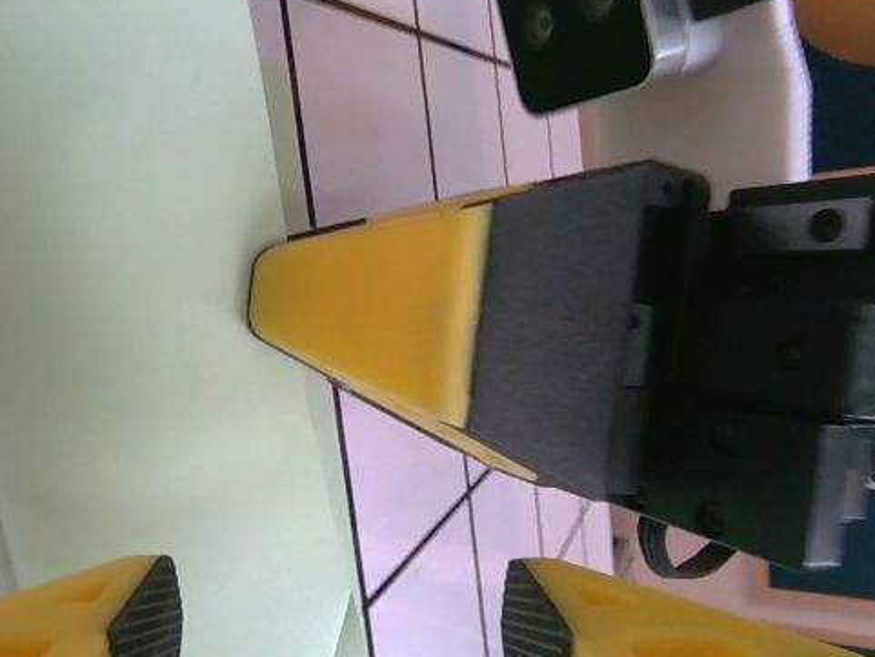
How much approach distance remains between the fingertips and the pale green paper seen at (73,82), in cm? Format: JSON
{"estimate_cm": 7.1}

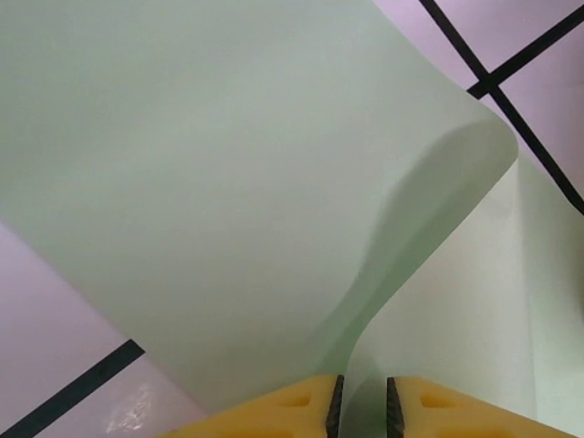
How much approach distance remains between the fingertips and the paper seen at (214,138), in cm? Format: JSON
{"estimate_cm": 3.5}

